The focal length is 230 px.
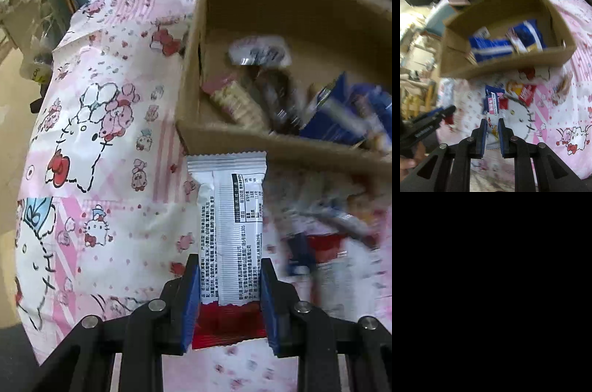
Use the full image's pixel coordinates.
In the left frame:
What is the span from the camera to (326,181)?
0.628 ft

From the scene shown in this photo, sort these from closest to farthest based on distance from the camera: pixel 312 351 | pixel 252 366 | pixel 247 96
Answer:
1. pixel 312 351
2. pixel 252 366
3. pixel 247 96

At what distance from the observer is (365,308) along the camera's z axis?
0.158 metres

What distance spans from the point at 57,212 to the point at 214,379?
209mm

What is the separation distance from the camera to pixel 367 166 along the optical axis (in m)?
0.144

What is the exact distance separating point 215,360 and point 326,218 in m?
0.162

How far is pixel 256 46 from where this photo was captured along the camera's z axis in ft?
0.698

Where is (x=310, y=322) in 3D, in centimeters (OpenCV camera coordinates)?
(3.8, 4.4, 6.2)

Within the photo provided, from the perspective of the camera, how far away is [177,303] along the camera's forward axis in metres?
0.079

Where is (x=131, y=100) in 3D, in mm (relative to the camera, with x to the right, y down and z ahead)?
(-75, -107, 233)

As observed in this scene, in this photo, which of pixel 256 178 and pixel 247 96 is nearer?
pixel 256 178

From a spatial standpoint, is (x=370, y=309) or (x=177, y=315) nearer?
(x=177, y=315)

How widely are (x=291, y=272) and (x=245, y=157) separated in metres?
0.114

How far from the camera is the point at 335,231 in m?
0.185

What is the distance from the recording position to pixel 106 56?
0.262 m

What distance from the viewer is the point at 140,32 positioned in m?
0.264

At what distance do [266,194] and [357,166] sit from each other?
8.7 cm

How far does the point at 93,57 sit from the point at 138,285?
0.311 m

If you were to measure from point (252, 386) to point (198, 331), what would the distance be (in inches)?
4.22

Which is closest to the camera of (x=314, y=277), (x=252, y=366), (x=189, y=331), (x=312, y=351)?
(x=312, y=351)

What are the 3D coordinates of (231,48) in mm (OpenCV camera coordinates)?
(33, -169, 217)

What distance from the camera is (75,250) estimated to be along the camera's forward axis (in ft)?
0.605

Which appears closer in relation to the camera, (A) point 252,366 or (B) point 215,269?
(B) point 215,269
